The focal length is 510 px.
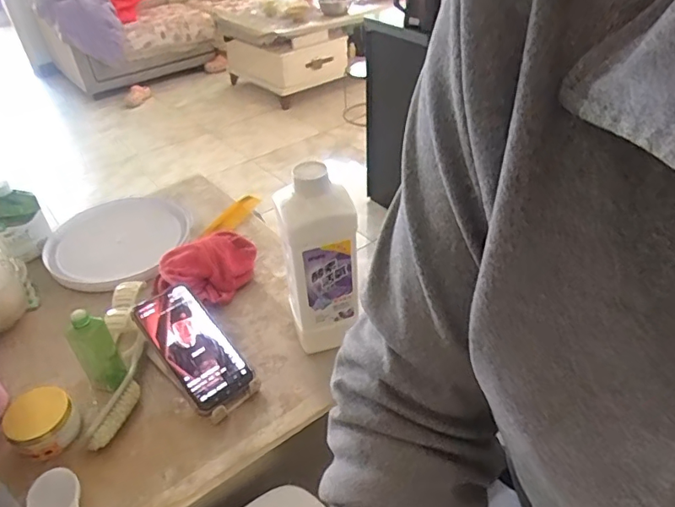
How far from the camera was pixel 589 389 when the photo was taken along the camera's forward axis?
203mm

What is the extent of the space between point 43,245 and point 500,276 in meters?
0.810

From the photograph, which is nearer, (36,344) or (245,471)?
(245,471)

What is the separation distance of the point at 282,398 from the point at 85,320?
0.235m

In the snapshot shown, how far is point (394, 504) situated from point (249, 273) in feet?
1.636

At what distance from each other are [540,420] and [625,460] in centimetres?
3.1

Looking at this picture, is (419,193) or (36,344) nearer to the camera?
(419,193)

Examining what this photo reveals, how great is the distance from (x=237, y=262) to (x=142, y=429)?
0.263 m

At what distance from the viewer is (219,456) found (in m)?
0.535

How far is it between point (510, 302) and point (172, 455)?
0.453 meters

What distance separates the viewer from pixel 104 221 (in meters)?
0.869

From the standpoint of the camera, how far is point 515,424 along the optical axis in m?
0.223

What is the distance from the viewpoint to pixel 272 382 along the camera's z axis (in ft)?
2.010

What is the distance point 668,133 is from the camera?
145 millimetres

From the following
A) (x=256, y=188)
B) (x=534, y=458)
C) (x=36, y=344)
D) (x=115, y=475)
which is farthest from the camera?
(x=256, y=188)

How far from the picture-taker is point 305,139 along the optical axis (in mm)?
2790

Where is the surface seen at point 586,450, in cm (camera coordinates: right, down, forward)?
(9.7, 7.7, 20.3)

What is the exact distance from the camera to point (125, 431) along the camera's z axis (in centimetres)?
56.5

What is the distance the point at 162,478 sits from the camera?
1.706 ft

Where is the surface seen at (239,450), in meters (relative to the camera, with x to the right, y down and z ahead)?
(-0.104, 0.208, 0.538)

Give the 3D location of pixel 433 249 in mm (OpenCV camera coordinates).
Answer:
(48, -2, 263)

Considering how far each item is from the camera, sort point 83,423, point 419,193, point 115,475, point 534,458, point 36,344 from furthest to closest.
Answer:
1. point 36,344
2. point 83,423
3. point 115,475
4. point 419,193
5. point 534,458

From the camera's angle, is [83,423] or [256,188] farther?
[256,188]
